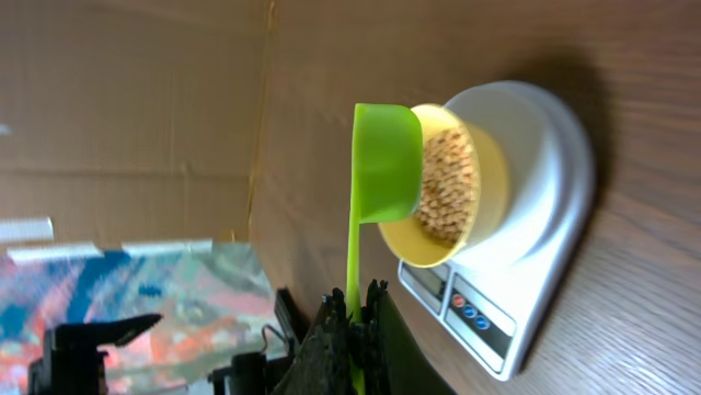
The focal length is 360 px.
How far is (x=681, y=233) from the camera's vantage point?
19.4 cm

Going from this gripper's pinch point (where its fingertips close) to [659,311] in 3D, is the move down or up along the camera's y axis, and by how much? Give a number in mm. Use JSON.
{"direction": "down", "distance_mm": 31}

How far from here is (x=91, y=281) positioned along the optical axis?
0.945 m

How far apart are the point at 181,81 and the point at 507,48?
31.13 inches

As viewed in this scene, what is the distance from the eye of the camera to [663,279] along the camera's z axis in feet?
0.658

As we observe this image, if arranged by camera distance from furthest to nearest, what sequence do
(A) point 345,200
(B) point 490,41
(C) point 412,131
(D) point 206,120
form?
(D) point 206,120 → (A) point 345,200 → (B) point 490,41 → (C) point 412,131

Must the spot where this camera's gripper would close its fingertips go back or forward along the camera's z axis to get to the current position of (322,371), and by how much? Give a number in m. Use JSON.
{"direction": "back", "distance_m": 0.032}

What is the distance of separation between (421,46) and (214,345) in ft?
3.855

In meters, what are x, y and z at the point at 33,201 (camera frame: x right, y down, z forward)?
(-0.730, 0.014, 0.819)

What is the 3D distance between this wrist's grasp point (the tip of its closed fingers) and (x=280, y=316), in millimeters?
690

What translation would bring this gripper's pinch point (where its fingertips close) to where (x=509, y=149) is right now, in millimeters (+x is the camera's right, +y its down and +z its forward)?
(111, -66, 147)

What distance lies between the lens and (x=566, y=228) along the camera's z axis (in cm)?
22.7

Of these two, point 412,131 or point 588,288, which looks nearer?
point 412,131

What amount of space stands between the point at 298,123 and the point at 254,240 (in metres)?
0.436

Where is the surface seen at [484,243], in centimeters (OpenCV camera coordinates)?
(10.1, 3.5, 26.1)

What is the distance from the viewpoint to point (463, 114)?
0.911 feet

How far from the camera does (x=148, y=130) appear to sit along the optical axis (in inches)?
34.02

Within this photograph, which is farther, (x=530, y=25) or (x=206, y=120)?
(x=206, y=120)

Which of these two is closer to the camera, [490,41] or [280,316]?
[490,41]

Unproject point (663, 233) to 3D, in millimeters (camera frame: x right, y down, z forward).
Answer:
(180, 21, 201)

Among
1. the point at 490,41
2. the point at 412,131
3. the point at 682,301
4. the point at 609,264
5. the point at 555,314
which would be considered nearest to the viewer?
the point at 412,131

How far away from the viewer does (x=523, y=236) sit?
0.238 m

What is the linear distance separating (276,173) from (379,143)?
29.28 inches

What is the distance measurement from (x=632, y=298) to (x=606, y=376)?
5.5 cm

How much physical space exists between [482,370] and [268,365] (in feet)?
1.291

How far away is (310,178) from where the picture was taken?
0.655 m

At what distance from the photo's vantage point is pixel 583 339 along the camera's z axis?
0.238m
